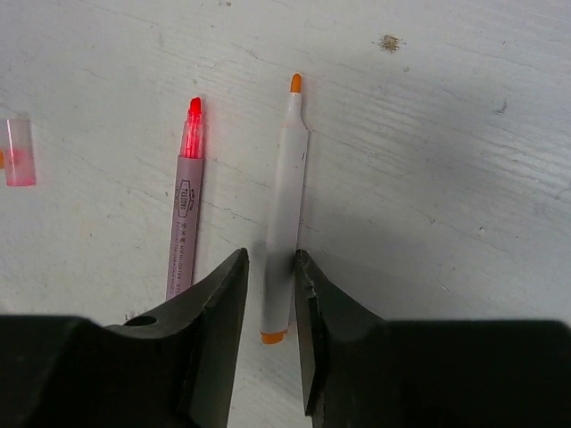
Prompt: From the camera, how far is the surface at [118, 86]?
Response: Approximately 172mm

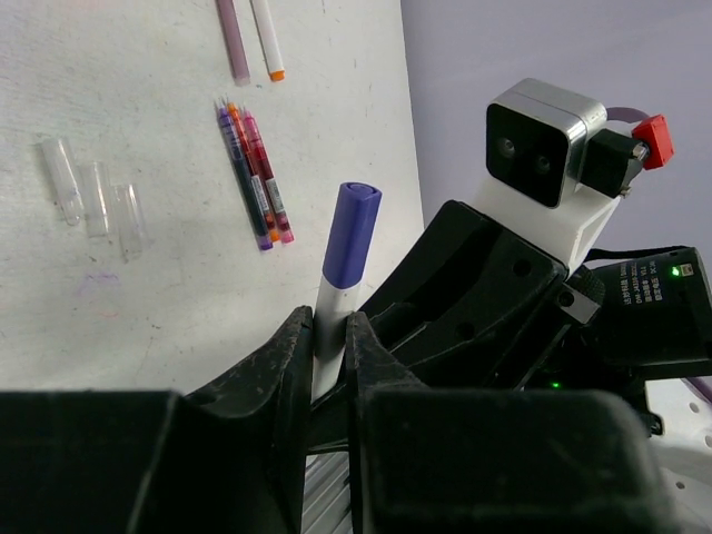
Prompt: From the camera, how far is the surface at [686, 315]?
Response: Approximately 200mm

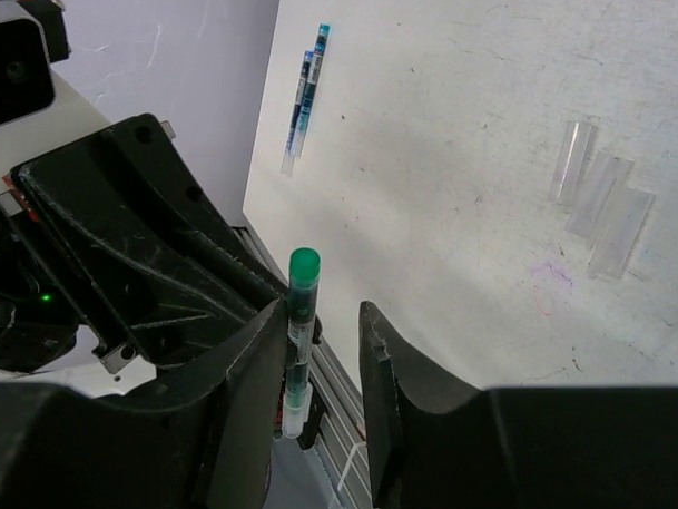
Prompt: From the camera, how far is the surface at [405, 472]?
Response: Approximately 59mm

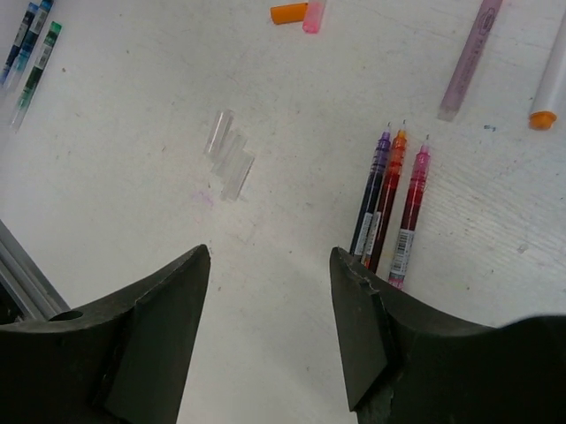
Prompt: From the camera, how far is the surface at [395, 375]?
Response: Approximately 67mm

